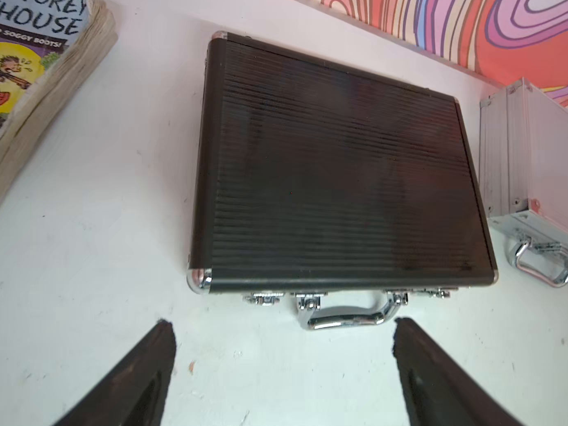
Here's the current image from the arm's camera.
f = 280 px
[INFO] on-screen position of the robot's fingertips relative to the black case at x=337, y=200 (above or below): below
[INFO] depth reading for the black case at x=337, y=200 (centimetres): 24
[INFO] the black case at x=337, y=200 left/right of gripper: right
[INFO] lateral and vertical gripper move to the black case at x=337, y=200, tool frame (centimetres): 5 to the right and 3 down
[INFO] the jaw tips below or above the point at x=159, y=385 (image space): above
